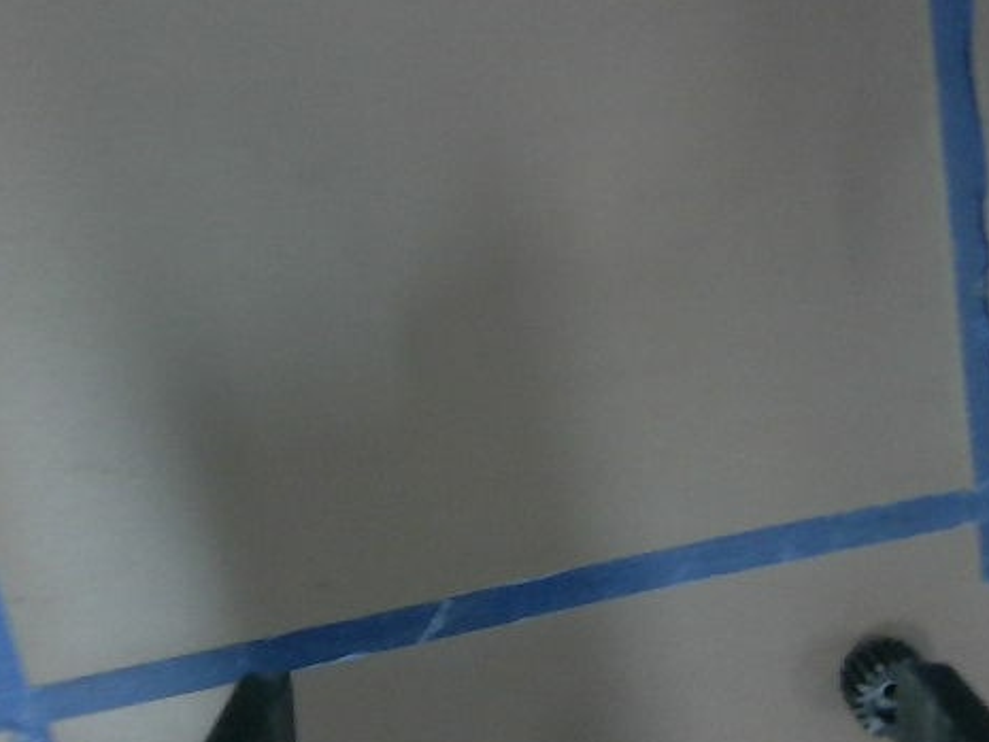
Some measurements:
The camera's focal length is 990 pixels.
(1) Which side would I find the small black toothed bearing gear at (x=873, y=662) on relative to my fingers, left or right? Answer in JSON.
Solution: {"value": "right"}
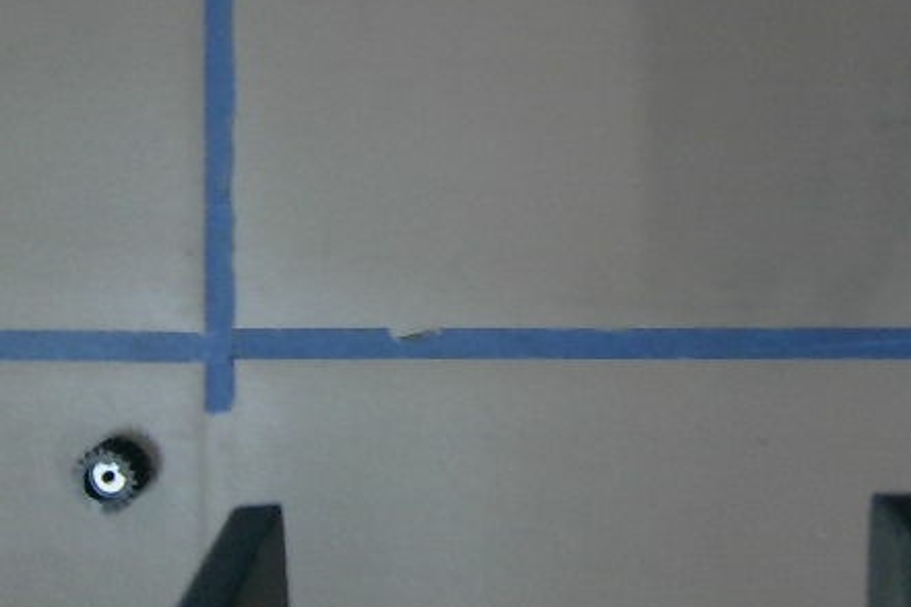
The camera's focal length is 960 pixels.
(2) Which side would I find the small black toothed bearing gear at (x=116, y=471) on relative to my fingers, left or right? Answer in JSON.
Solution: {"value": "left"}
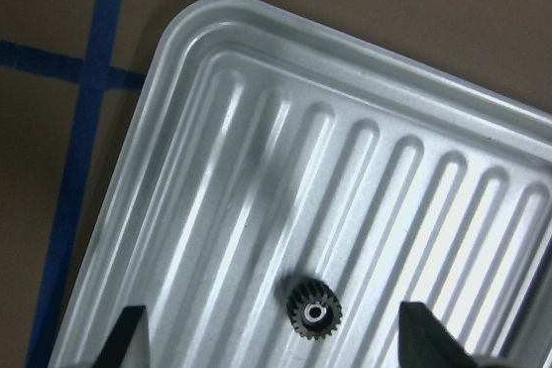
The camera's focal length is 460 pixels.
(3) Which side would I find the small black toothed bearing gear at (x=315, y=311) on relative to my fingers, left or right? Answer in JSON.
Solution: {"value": "right"}
